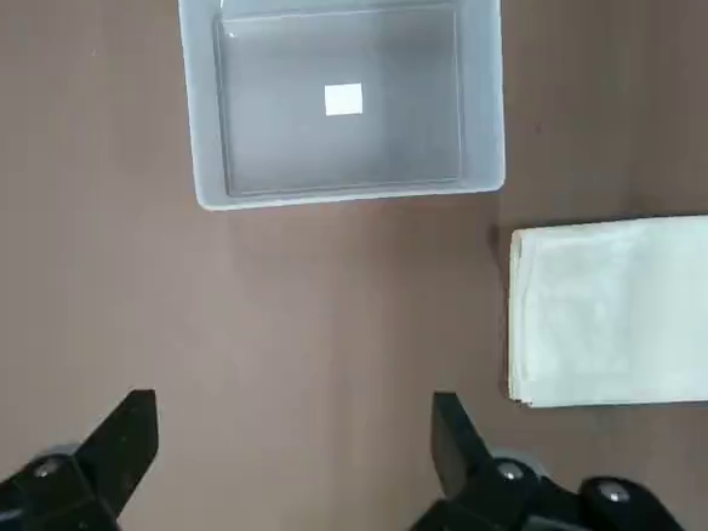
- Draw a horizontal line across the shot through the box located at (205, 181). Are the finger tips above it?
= no
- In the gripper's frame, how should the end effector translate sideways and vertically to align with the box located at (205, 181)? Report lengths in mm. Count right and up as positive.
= -126, 76
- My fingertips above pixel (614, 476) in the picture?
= yes
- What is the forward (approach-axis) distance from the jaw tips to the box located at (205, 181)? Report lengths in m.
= 0.372
